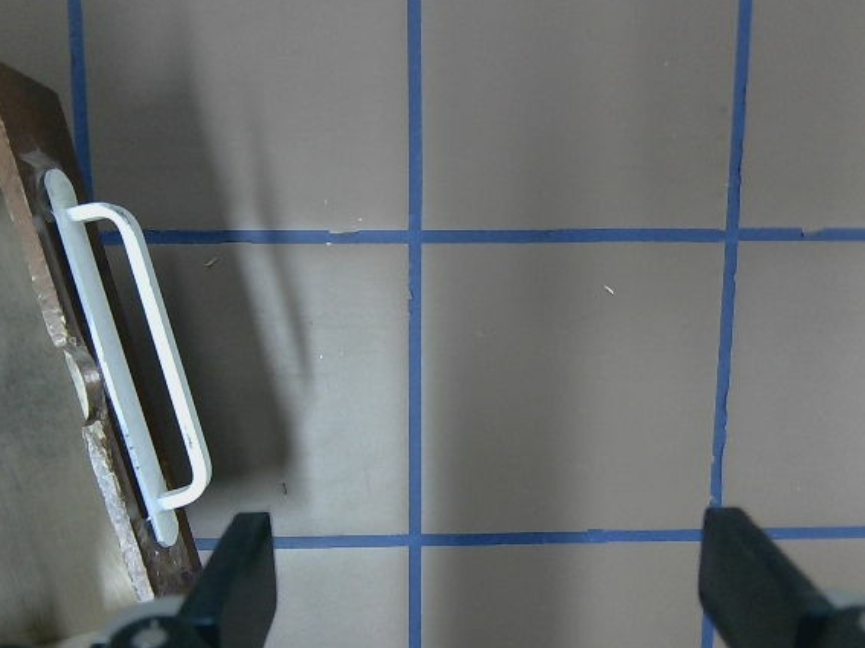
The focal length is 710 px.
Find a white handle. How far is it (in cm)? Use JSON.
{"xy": [163, 502], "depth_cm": 38.0}
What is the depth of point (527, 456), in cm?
55.5
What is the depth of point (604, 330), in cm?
54.3
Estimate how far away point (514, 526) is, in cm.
56.3
